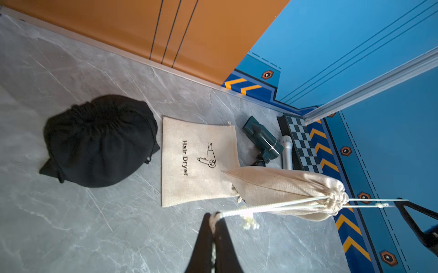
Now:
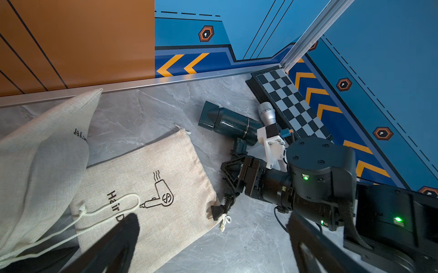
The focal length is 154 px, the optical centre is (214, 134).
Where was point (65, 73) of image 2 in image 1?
[179, 59]
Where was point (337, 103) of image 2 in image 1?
[336, 163]
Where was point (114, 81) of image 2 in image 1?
[198, 76]
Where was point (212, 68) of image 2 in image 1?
[257, 97]
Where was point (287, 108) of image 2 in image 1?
[301, 147]
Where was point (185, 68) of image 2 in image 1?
[241, 89]
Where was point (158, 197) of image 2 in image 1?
[207, 159]
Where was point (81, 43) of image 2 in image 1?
[201, 49]
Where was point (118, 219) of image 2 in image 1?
[184, 158]
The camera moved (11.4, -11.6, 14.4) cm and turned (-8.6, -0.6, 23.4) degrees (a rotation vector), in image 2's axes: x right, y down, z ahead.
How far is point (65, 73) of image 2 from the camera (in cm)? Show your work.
Same point in image 1: (179, 59)
Lens distortion: small, but non-square pixels can throw off triangulation
Depth by eye ≈ 33.1 cm
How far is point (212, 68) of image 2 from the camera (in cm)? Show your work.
Same point in image 1: (257, 97)
Lens distortion: small, but non-square pixels can throw off triangulation
Depth by eye ≈ 53.7 cm
